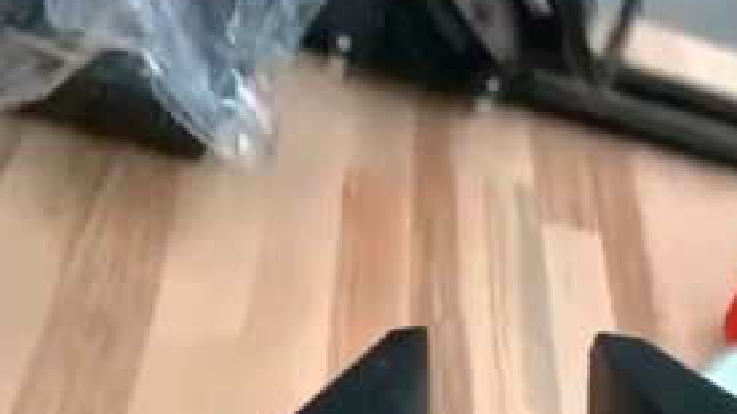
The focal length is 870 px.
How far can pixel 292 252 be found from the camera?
47.8 centimetres

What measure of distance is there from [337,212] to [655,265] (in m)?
0.219

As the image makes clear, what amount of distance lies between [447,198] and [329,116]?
9.2 centimetres

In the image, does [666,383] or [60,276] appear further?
[60,276]

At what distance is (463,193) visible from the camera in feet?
1.809

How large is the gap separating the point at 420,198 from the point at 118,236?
0.182m

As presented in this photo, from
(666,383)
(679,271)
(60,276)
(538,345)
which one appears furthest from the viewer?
(679,271)

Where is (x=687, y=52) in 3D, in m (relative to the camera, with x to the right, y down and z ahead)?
(0.285, -0.138, 0.753)

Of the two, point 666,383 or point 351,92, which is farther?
point 351,92

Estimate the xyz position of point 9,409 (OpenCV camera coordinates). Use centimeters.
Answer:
(-15.1, 8.6, 37.7)

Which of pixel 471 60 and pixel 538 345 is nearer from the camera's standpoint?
pixel 538 345

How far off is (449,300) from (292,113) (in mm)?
157

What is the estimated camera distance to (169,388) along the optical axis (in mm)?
404

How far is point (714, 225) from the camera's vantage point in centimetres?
61.2

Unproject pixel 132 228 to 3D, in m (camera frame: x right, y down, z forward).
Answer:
(-0.121, 0.011, 0.456)

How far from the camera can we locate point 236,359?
42.5 centimetres

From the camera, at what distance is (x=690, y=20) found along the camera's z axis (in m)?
2.765

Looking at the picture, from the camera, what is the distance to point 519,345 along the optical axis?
484 mm

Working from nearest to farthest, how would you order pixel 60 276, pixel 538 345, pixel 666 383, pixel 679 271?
1. pixel 666 383
2. pixel 60 276
3. pixel 538 345
4. pixel 679 271

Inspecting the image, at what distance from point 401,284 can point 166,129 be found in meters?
0.153

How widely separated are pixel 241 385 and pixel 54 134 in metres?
0.177

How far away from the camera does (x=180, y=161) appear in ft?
1.628

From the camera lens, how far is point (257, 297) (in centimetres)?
45.1
